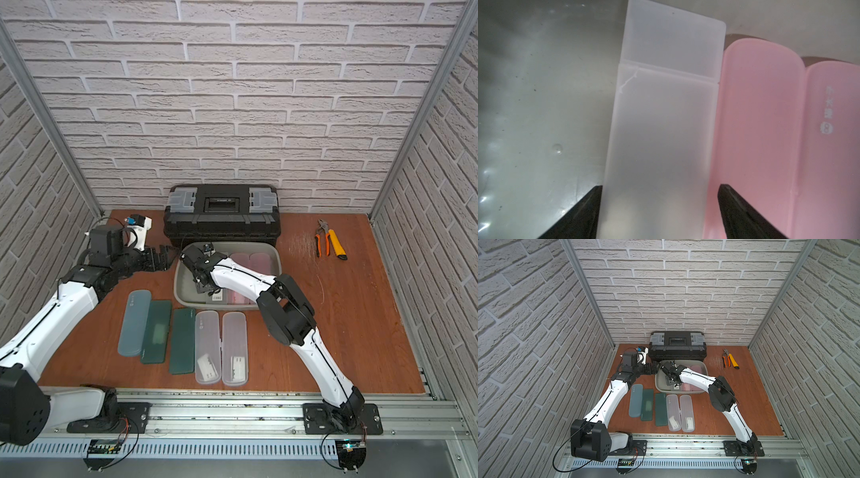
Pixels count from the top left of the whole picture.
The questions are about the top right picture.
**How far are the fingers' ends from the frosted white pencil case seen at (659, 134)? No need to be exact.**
42 mm

